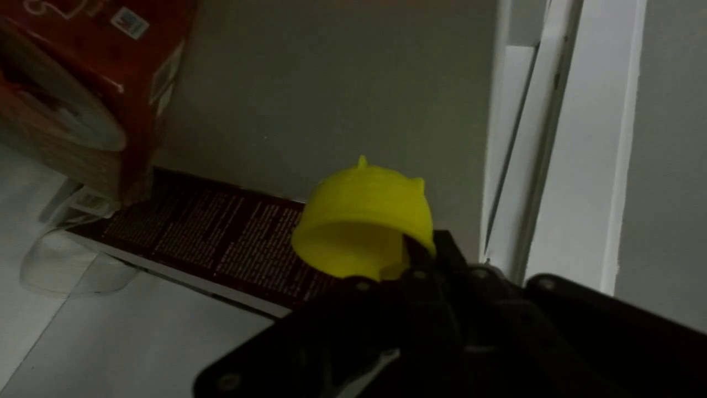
- In terms of depth, which comes first from the camera: point (545, 153) or the yellow bowl? Answer in a sentence. Write "None" for anything that's not in the picture.
- The yellow bowl is nearer the lens.
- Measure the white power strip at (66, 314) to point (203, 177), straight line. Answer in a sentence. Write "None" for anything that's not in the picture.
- None
